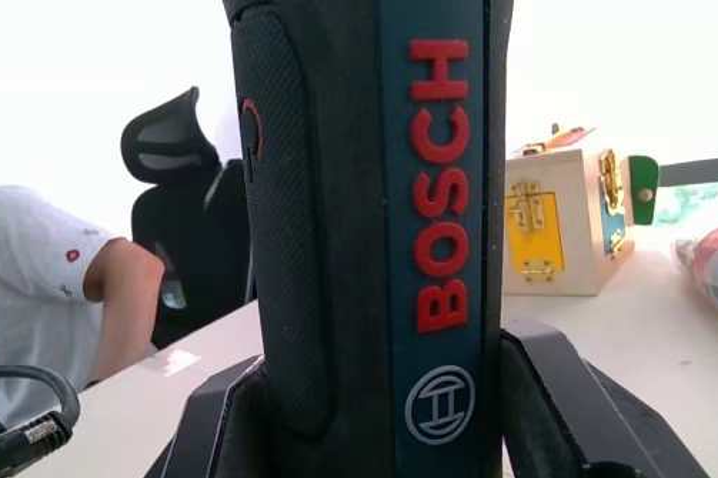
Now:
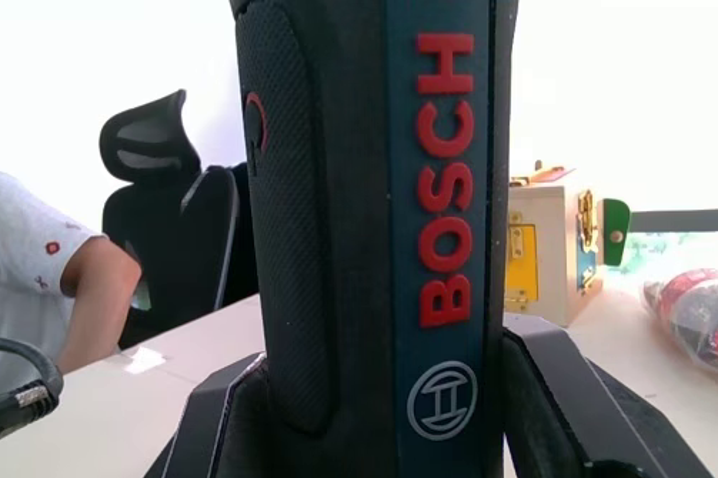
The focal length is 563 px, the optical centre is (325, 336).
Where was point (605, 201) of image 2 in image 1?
[630, 159]
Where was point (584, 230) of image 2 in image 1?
[608, 192]
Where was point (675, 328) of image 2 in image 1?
[710, 289]
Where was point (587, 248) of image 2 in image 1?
[613, 211]
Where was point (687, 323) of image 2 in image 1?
out of view
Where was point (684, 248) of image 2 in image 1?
out of view
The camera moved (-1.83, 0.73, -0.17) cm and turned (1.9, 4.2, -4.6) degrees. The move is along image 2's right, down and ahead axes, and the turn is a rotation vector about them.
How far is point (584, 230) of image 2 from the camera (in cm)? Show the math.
Same point in image 1: (608, 192)
Lens distortion: small
Without the rotation = (608, 192) rotated by (-1.9, -4.2, 4.6) degrees = (566, 237)
Parallax in x = 566 - 584 = -18 px
Pixels from centre = 566 - 325 = 241 px
Depth = (focal length * move right - pixels from centre * move ahead) / parallax = (563 * (-1.83) - 241 * (-0.17)) / (-18) = (-1030.29 - (-40.97)) / (-18) = -989.32 / (-18) = 55.0 cm
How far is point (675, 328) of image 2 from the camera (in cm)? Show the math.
Same point in image 1: (710, 289)
Lens distortion: too large to triangulate
Depth ≈ 44.5 cm
